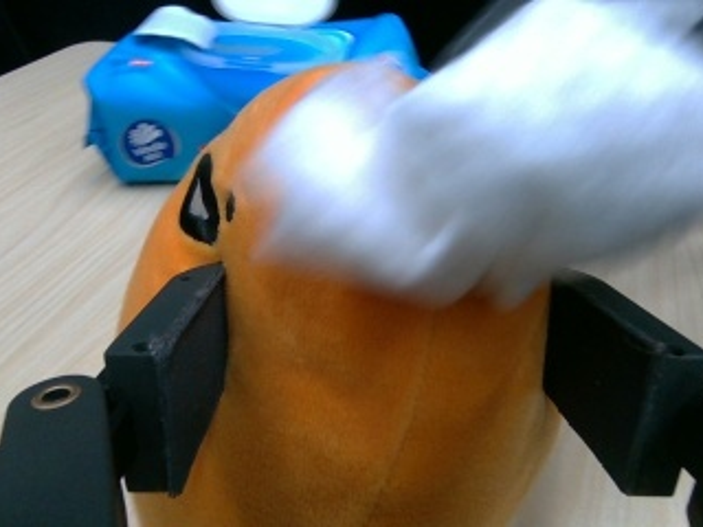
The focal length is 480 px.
**Question:** Which is further off, the spot at (183,66) or the spot at (229,332)?
**Answer:** spot at (183,66)

**Question:** What depth does the camera see the spot at (231,462) at, in centimetres? A rough figure will do. Digits only.
**Answer:** 9

**Question:** Find the distance between the spot at (627,321) and the spot at (231,462). (Unit: centimetres) A rough figure will do. Digits only.
**Answer:** 7

**Question:** Say how far the spot at (3,29) is from the spot at (471,455). (Unit: centimetres) A rough figure will do. Digits only.
**Answer:** 170

**Question:** Find the depth of the spot at (471,455). (Unit: centimetres) A rough figure will do. Digits only.
**Answer:** 8

**Question:** The spot at (183,66) is how far from the spot at (229,332), in centimetres? A rough figure will do. Digits only.
**Answer:** 23

**Question:** Is the spot at (627,321) farther from the camera than the spot at (578,497)?
**Answer:** nope

